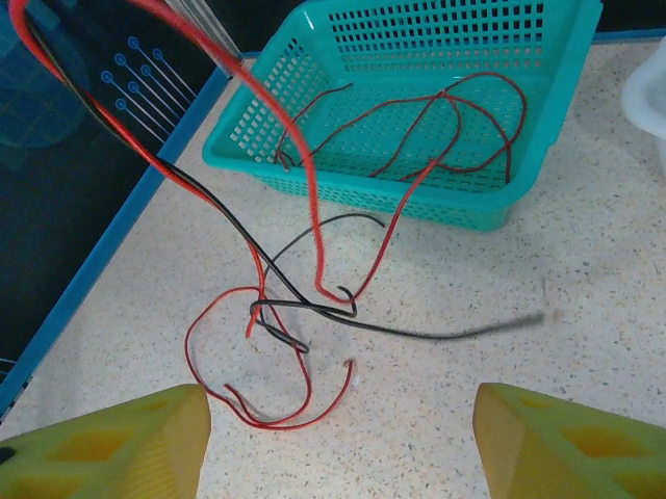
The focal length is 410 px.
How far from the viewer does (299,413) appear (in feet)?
1.235

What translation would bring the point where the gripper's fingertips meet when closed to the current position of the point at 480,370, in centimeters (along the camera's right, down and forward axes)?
(11.7, 6.0, 23.6)

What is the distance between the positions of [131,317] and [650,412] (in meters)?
0.554

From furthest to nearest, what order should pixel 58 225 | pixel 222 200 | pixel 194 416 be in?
1. pixel 58 225
2. pixel 222 200
3. pixel 194 416

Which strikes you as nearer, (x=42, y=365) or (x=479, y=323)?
(x=479, y=323)

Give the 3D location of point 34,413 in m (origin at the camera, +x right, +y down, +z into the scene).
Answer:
(-0.398, 0.212, 0.536)

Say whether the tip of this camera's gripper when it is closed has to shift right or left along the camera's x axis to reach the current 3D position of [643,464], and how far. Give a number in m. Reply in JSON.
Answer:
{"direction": "right", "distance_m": 0.044}

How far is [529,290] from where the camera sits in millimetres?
341

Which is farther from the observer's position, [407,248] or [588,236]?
[407,248]

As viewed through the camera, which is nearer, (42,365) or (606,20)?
(606,20)

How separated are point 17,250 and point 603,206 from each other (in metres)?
0.737

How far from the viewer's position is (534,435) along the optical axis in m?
0.067

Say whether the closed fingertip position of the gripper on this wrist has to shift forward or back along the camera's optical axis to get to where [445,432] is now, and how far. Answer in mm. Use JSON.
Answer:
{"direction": "forward", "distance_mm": 226}

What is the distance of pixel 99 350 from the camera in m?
0.537

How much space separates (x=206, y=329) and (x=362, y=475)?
24.3cm

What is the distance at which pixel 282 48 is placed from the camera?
50.3 centimetres

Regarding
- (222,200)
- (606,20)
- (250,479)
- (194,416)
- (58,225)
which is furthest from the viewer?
(58,225)

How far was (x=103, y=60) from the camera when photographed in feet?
2.037

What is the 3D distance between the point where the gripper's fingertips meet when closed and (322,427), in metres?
0.296

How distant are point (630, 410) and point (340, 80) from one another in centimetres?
49.3

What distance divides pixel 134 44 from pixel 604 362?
756mm

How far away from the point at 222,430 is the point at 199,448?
1.150ft

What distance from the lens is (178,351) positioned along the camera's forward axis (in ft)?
1.563

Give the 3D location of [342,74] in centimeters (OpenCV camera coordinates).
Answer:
(1.2, -24.8, 56.1)

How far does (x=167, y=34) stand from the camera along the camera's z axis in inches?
27.11

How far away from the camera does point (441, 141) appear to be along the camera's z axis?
1.466 feet

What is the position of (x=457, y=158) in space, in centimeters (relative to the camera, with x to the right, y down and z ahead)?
(13.0, -10.1, 42.9)
